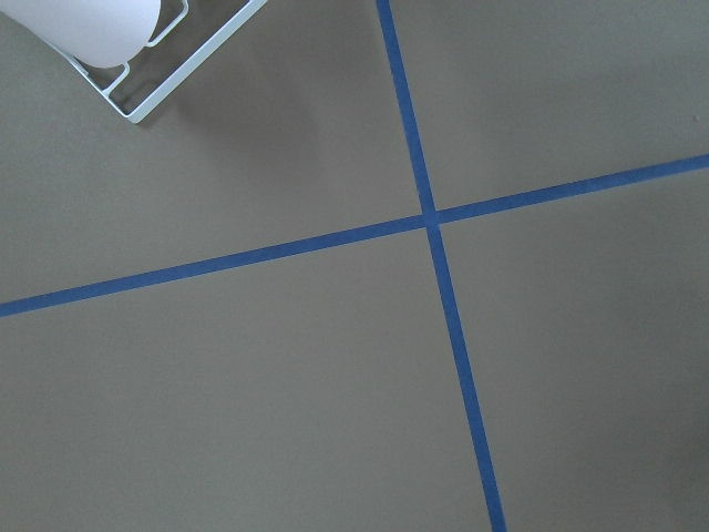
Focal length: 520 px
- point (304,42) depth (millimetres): 392
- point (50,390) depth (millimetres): 383
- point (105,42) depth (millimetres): 297
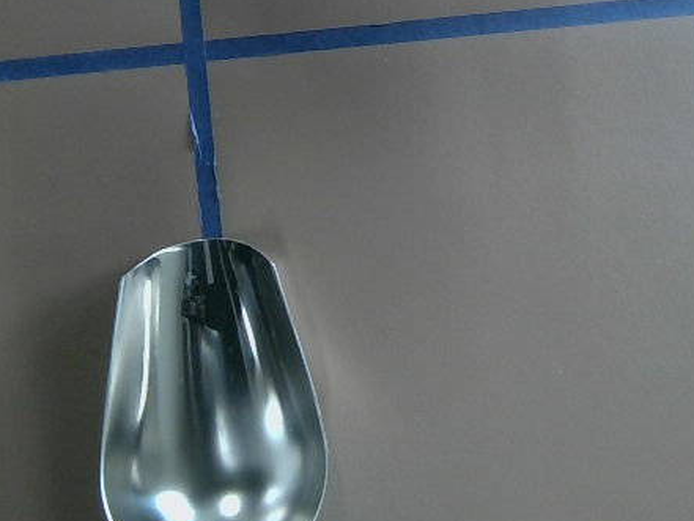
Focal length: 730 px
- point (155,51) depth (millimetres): 344
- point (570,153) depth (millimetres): 345
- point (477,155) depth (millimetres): 345
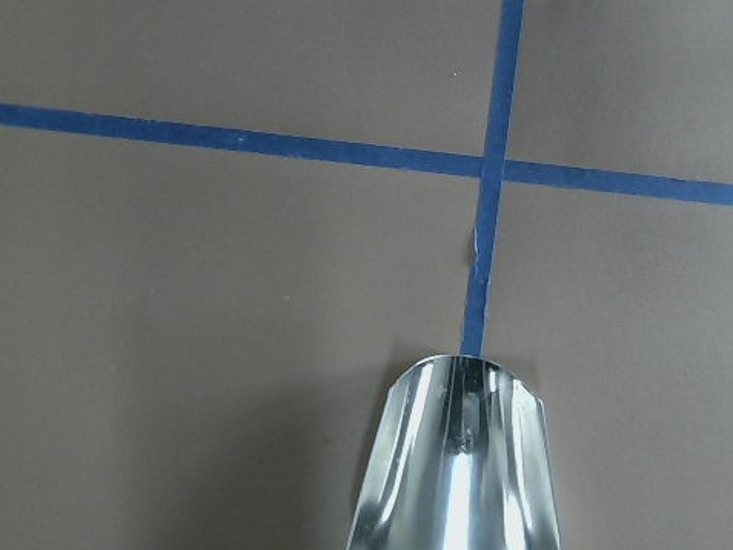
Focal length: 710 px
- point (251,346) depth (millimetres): 343
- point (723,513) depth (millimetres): 335
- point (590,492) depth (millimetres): 339
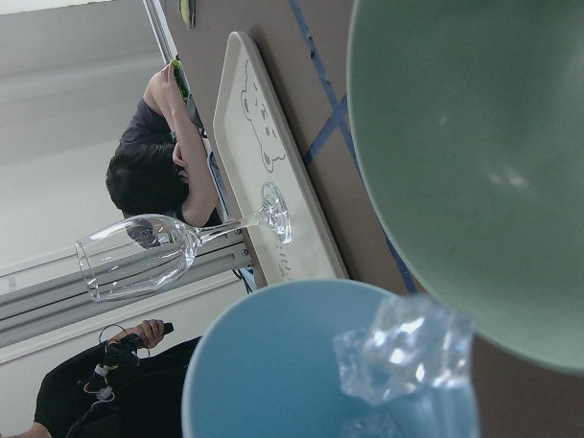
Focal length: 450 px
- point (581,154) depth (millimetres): 150
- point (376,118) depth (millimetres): 177
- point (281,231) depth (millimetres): 475
